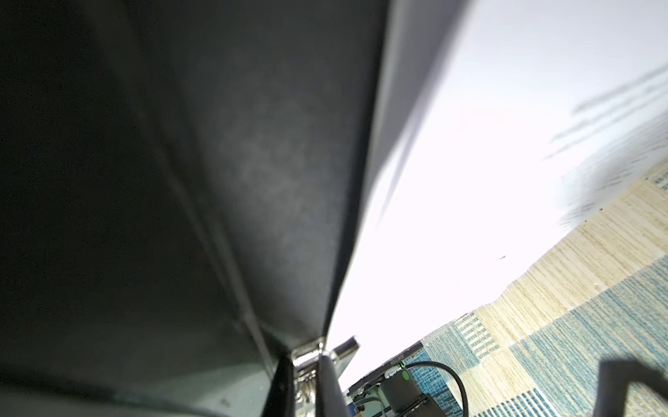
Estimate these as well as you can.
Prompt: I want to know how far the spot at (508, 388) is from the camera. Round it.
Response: Estimated at 72 centimetres.

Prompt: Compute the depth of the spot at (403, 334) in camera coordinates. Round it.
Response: The depth is 22 centimetres.

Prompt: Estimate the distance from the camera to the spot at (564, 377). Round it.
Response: About 64 centimetres.

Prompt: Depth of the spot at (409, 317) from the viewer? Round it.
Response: Looks like 19 centimetres.

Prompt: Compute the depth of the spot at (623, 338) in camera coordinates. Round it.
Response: The depth is 58 centimetres.

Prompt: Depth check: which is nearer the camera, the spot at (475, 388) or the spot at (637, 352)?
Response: That would be the spot at (637, 352).

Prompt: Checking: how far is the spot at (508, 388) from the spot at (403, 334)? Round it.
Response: The distance is about 68 centimetres.

